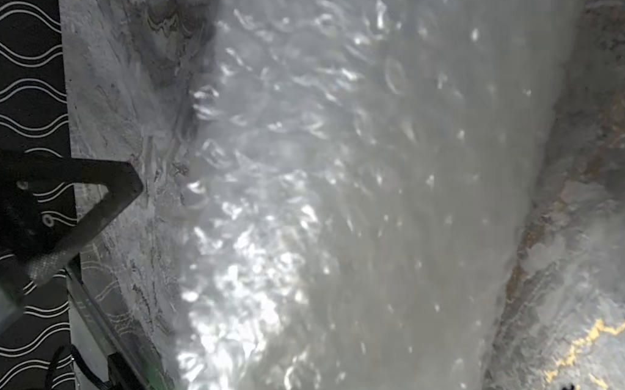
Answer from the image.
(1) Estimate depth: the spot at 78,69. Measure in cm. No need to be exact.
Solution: About 49 cm
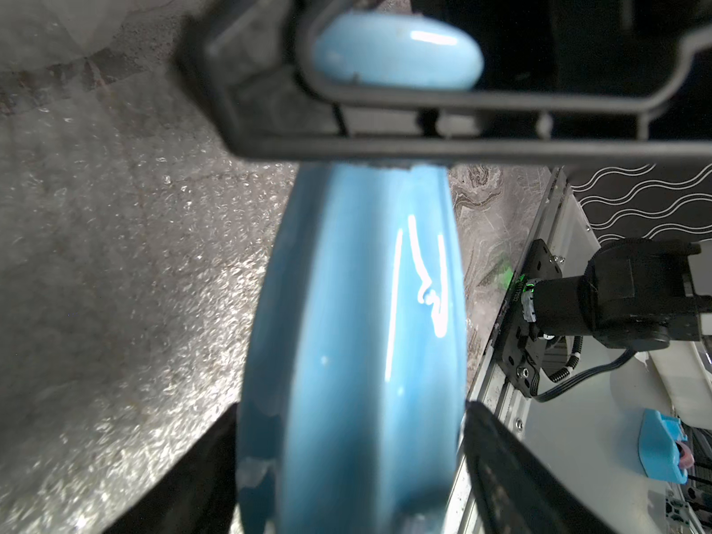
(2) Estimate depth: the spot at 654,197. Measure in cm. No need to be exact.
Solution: About 47 cm
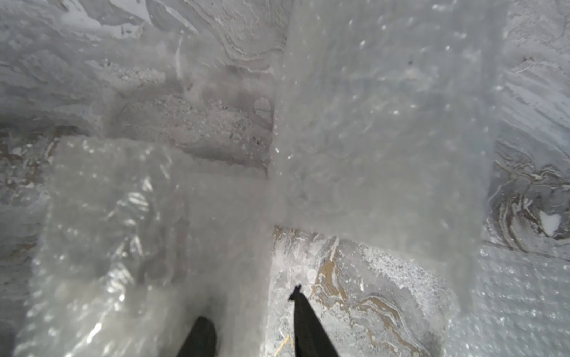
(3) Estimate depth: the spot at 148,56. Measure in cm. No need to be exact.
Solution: About 14 cm
